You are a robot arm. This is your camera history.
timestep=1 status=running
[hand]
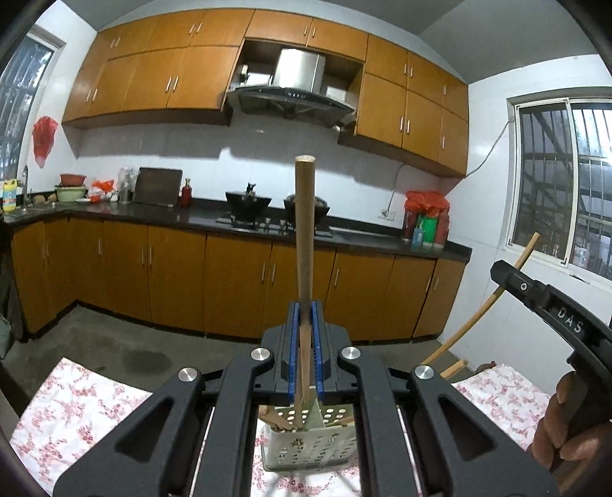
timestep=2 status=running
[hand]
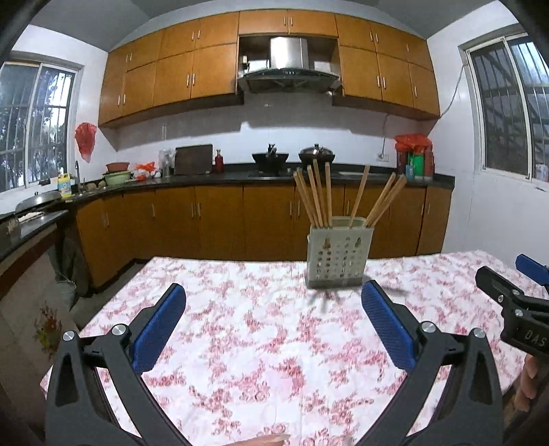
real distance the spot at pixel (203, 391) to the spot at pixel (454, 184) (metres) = 2.30
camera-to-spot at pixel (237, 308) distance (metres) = 0.38
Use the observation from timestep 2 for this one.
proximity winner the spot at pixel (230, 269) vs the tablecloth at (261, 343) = tablecloth at (261, 343)
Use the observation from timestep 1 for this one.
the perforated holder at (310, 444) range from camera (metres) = 0.21
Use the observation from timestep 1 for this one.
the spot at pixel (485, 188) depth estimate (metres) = 1.47
